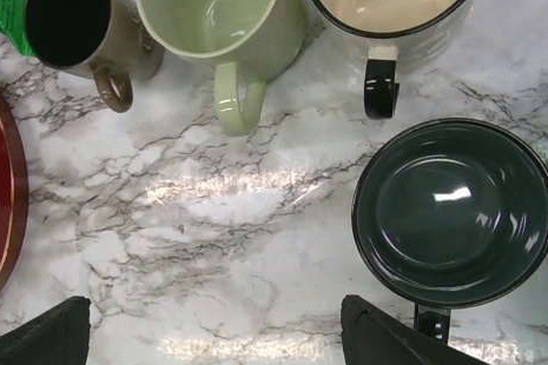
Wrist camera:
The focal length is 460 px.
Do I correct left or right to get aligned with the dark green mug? right
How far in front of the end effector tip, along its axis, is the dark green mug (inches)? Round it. ~5 inches
